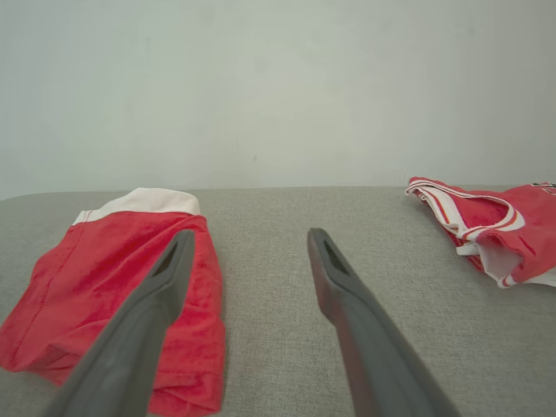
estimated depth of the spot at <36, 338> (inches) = 7.0
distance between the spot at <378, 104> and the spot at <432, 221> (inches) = 12.1
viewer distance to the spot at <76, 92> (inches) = 24.7
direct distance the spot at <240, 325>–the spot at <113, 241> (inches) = 5.1
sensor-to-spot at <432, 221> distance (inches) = 13.5
